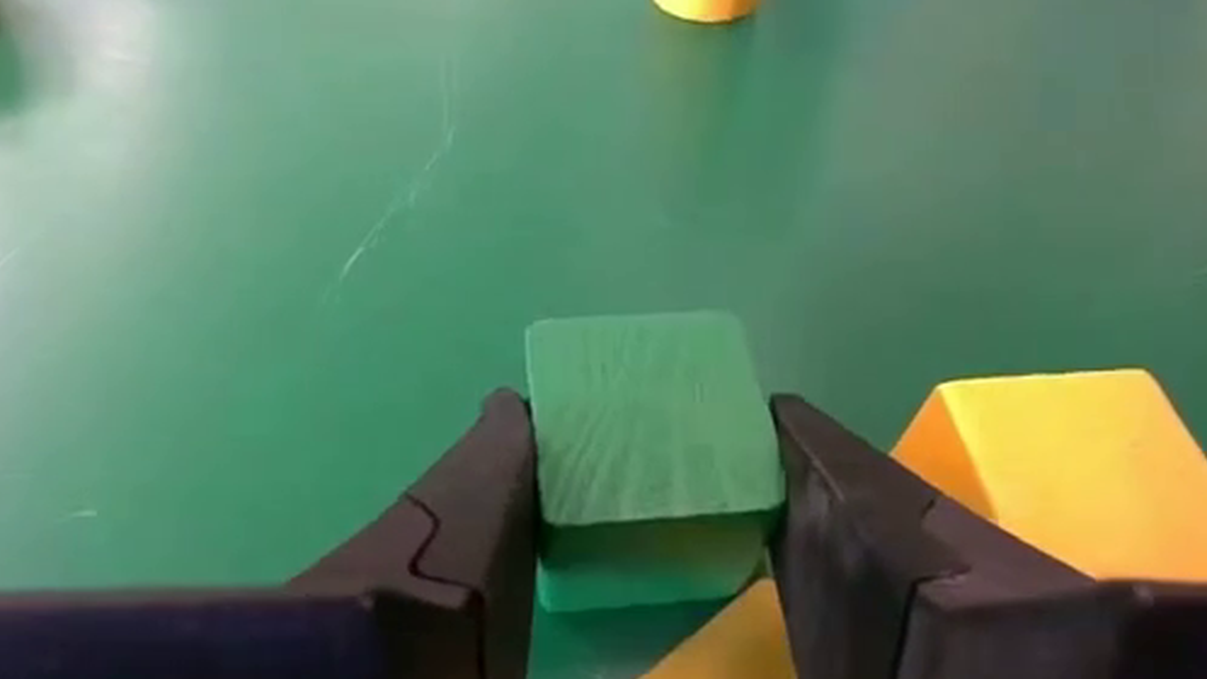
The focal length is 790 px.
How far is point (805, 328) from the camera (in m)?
0.14
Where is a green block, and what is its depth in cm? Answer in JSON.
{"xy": [655, 437], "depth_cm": 8.9}
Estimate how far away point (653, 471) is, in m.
0.09
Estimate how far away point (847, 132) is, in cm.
17.2
